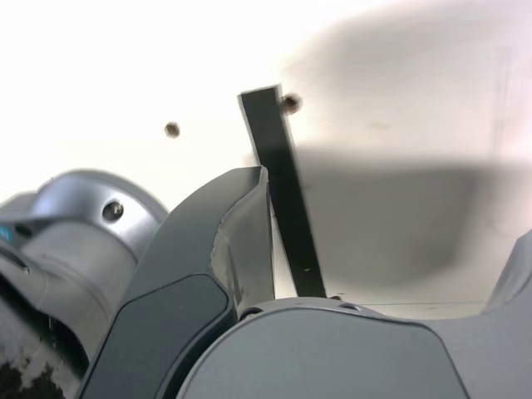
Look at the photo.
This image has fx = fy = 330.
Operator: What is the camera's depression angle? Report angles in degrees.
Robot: 56 degrees.
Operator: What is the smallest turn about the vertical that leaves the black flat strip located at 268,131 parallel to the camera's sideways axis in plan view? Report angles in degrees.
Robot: 75 degrees.
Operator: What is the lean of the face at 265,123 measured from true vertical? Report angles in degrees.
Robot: 90 degrees.
